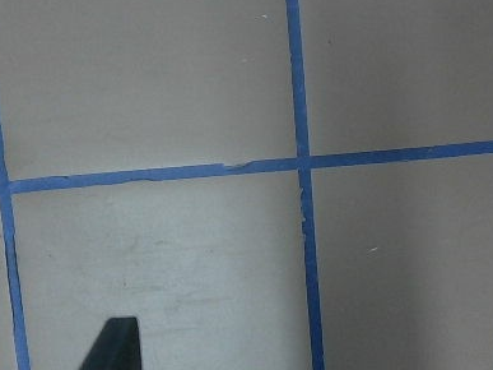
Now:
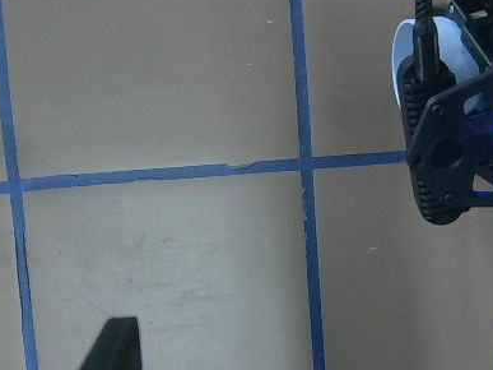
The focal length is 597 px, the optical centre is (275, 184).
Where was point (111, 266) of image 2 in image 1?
[104, 269]
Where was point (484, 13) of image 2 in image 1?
moved
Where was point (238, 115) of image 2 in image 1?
[233, 113]
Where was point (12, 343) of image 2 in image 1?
[3, 349]
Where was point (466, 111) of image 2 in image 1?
moved
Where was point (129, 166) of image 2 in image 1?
[121, 167]
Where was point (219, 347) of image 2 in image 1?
[216, 351]
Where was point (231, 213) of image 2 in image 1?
[226, 214]
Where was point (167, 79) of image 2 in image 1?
[159, 77]
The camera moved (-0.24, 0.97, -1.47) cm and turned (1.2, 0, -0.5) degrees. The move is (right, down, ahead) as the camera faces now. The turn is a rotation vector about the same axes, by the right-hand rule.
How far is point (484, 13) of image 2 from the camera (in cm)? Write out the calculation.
Match in image 1: it moved, so can't triangulate
Estimated depth ≈ 30.5 cm
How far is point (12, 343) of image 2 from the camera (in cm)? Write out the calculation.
Match in image 1: (3, 349)
Lens distortion: small
Corrected for the turn = (3, 349) rotated by (-1.2, 0, 0.5) degrees = (0, 360)
Parallax in y = 360 - 343 = 17 px
Pixels from centre = 360 - 184 = 176 px
Depth = (focal length · move down - pixels from centre · move ahead) / parallax = (597 · 0.97 - 176 · (-1.47)) / 17 = (579.09 - (-258.72)) / 17 = 837.81 / 17 = 49.3 cm
